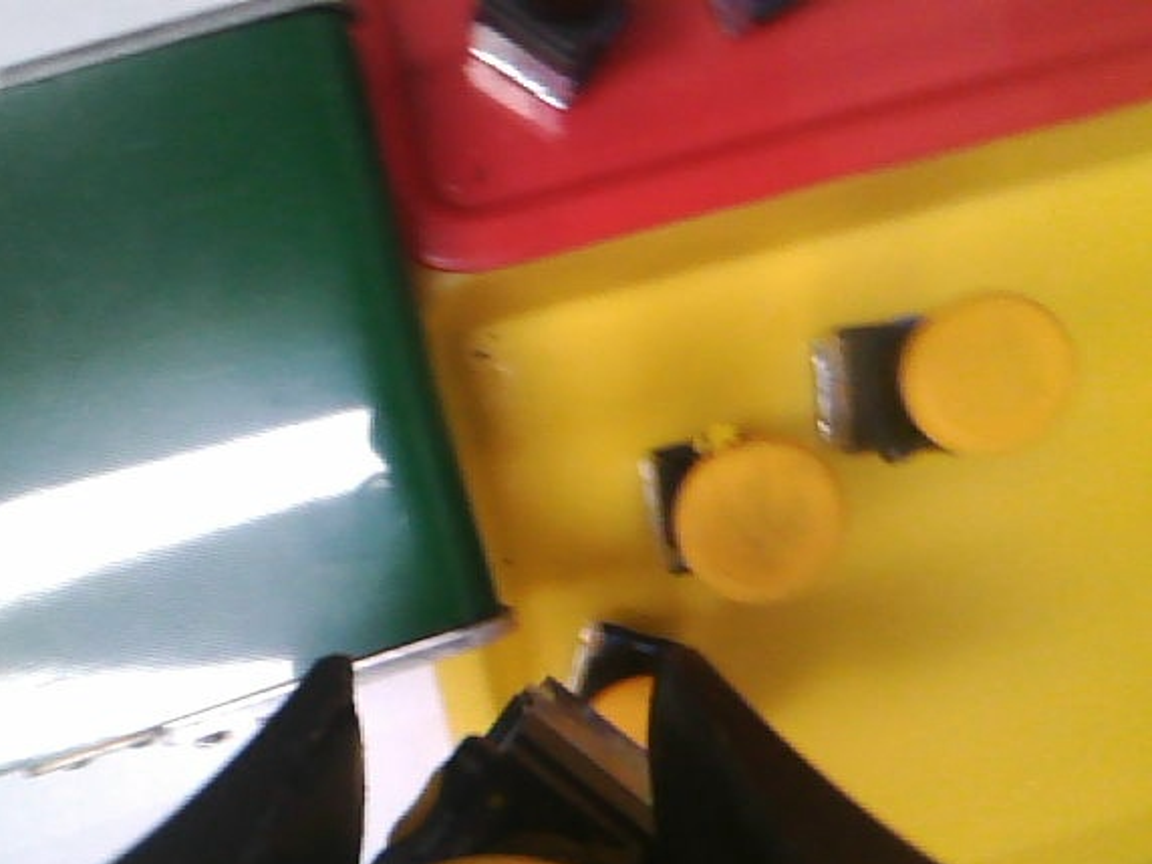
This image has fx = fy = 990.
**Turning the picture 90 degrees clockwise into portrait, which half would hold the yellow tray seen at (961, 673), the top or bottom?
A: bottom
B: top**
A

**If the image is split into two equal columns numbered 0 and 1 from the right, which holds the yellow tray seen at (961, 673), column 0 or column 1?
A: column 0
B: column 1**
A

